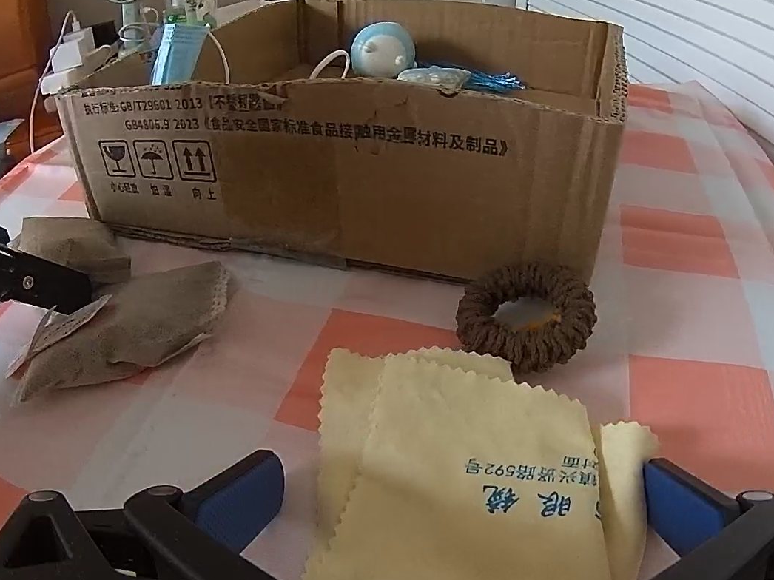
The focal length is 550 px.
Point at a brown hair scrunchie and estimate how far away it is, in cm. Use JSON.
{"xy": [549, 344], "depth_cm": 17.8}
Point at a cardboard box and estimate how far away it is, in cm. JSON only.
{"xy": [393, 174], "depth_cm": 19.1}
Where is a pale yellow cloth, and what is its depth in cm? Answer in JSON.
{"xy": [471, 504], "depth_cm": 13.0}
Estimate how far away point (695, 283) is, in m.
0.227
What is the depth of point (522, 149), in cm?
17.4
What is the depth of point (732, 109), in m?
0.454
